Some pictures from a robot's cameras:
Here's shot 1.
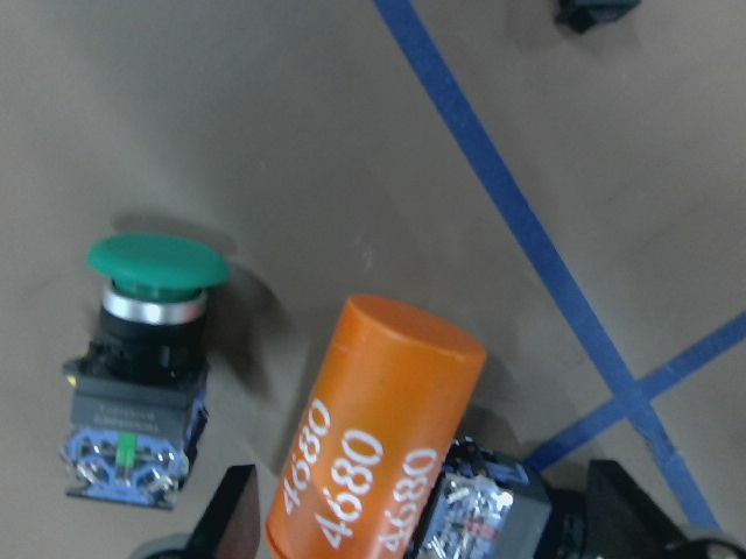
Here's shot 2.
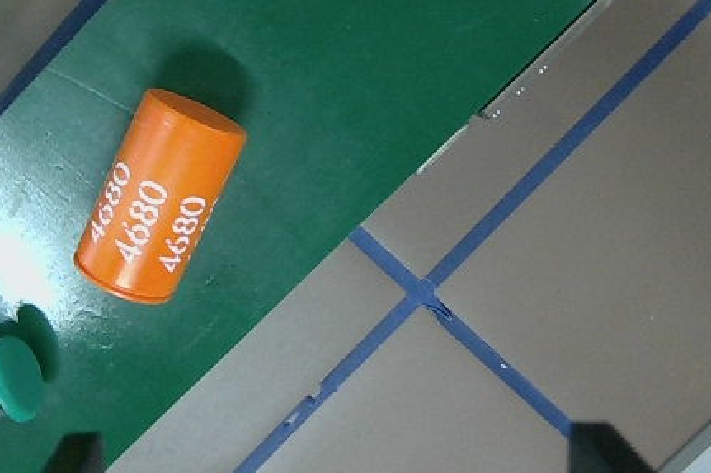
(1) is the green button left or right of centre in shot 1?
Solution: left
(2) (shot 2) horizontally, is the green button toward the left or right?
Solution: left
